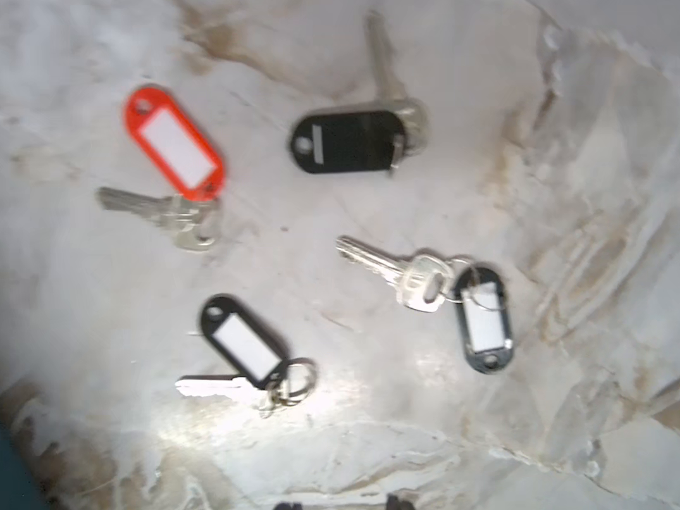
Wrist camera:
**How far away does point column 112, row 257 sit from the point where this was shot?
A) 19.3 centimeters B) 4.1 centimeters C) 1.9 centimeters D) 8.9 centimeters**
A

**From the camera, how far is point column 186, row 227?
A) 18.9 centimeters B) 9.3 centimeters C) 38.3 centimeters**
A

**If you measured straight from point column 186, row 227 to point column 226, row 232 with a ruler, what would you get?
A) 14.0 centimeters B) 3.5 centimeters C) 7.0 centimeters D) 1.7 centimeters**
D

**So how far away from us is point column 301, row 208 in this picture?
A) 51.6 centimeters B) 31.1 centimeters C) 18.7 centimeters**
C

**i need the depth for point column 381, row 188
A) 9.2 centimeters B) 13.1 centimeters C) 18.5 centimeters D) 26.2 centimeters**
C

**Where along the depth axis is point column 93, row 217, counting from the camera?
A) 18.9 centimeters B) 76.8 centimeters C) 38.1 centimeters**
A

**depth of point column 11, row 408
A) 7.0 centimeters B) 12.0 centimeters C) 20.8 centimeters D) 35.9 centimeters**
C

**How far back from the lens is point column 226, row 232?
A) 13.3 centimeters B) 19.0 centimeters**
B

